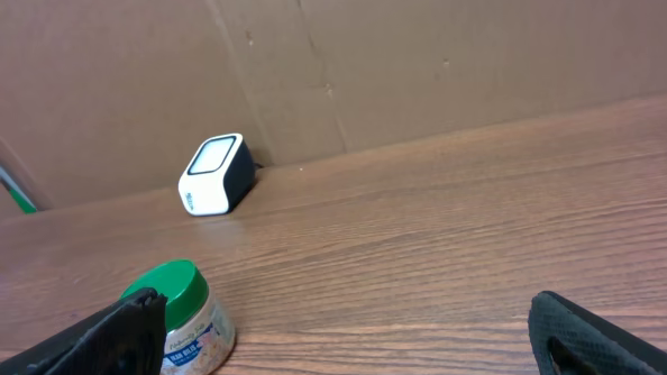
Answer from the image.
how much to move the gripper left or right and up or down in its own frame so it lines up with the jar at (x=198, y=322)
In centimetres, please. Left by 12.7 centimetres, down by 15.6 centimetres.
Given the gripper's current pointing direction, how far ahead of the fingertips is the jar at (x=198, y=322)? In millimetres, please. About 141 millimetres.
